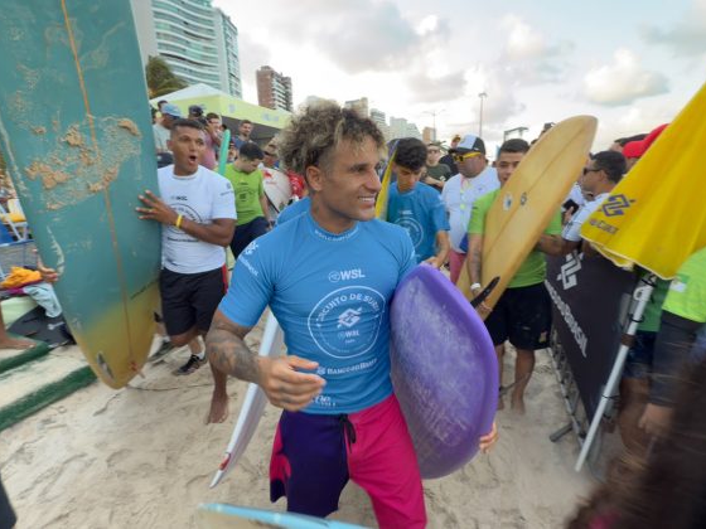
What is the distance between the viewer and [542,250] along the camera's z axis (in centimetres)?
257

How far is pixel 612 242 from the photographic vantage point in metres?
1.96

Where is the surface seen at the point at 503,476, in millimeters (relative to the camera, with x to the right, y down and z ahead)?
(980, 1381, 2369)

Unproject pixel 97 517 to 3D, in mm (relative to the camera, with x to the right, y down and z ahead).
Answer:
(-1471, 1457, 2102)

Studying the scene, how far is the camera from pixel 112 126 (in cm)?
245

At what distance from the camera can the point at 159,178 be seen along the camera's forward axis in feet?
8.98

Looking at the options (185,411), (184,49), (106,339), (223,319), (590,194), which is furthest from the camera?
(184,49)

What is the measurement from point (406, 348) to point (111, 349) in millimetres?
2242

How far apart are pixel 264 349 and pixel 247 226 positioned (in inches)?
102

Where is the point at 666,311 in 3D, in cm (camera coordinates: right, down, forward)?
(134, 20, 155)

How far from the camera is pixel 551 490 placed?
226cm

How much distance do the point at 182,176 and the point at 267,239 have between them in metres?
1.77

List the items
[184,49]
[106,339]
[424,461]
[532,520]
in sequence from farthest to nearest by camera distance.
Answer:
[184,49], [106,339], [532,520], [424,461]

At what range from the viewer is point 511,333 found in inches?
112

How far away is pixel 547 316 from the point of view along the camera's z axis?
2763 mm

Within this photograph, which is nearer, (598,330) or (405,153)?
(598,330)

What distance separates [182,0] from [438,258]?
328 feet

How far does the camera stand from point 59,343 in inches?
145

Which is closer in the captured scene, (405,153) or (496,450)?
(496,450)

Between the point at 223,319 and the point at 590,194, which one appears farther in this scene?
the point at 590,194

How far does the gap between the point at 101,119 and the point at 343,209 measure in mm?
2056

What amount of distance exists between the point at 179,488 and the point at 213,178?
2101mm

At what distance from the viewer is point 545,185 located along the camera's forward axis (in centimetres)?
236
